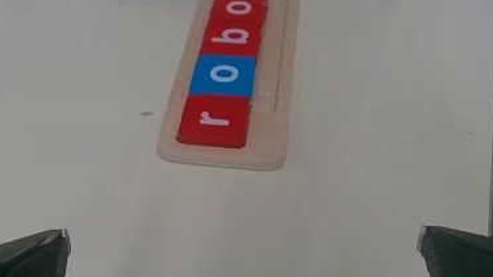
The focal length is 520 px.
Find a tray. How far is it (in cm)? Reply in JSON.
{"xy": [278, 50], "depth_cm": 28.4}
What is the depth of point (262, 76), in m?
0.27
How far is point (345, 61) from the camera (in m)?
0.28
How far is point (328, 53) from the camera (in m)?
0.28
